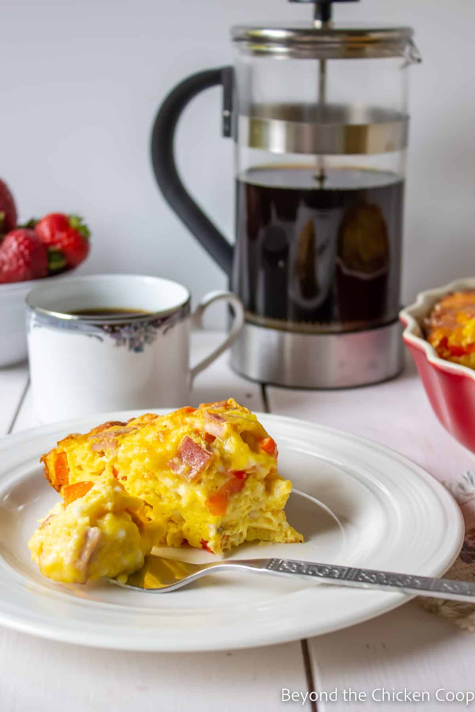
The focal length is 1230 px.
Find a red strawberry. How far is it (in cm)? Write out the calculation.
Position in the image: (65, 235)
Opposite edges: (41, 218), (87, 255)
Apparent span = √((87 − 41)² + (255 − 218)²) = 59 px
Physical span ≈ 3.4 cm
Distance from the camera = focal length × physical span ÷ apparent span = 1230 × 3.4 ÷ 59 = 70.9 cm
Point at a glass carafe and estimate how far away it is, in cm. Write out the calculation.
Position in the image: (309, 195)
Opposite edges: (301, 24), (318, 386)
Apparent span = √((318 − 301)² + (386 − 24)²) = 362 px
Physical span ≈ 19.6 cm
Distance from the camera = focal length × physical span ÷ apparent span = 1230 × 19.6 ÷ 362 = 66.6 cm
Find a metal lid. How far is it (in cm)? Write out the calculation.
Position in the image: (325, 41)
Opposite edges: (232, 38), (413, 44)
Apparent span = √((413 − 232)² + (44 − 38)²) = 181 px
Physical span ≈ 9.2 cm
Distance from the camera = focal length × physical span ÷ apparent span = 1230 × 9.2 ÷ 181 = 62.5 cm
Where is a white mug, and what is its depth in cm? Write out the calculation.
Position in the image: (114, 345)
Opposite edges: (28, 357), (242, 321)
Apparent span = √((242 − 28)² + (357 − 321)²) = 217 px
Physical span ≈ 10.8 cm
Distance from the camera = focal length × physical span ÷ apparent span = 1230 × 10.8 ÷ 217 = 61.2 cm
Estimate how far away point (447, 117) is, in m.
0.739
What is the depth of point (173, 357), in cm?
62.1
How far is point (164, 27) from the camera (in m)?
0.724
